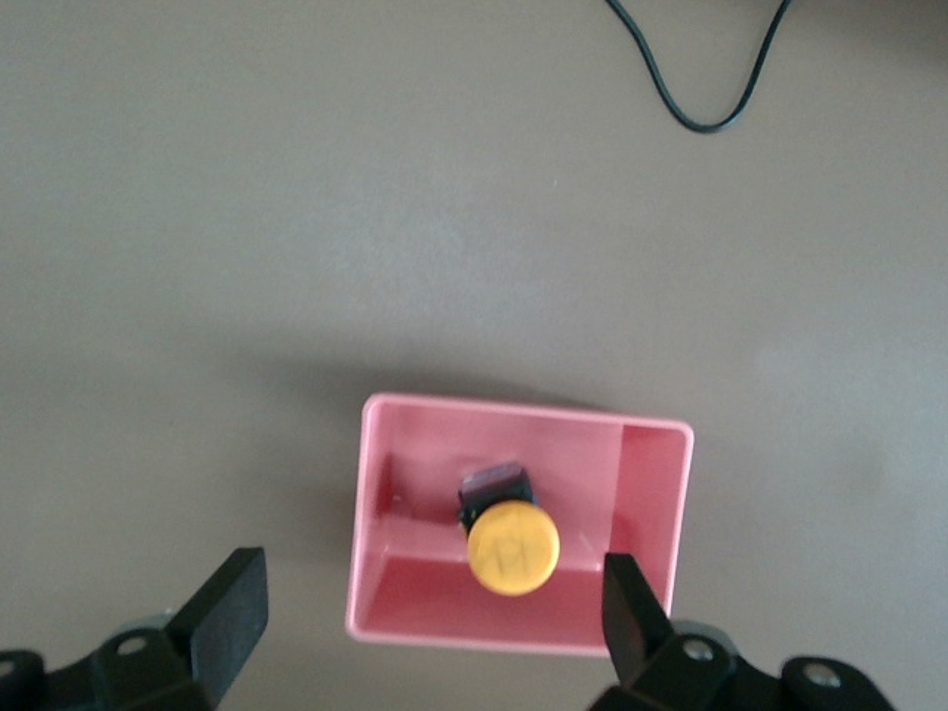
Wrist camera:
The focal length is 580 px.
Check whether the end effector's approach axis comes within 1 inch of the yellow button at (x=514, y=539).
No
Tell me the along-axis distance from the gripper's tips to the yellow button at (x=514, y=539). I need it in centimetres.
Roughly 7.1 centimetres.
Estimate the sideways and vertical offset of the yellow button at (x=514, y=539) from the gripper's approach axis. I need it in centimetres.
Right: 2.7 centimetres; down: 2.4 centimetres.
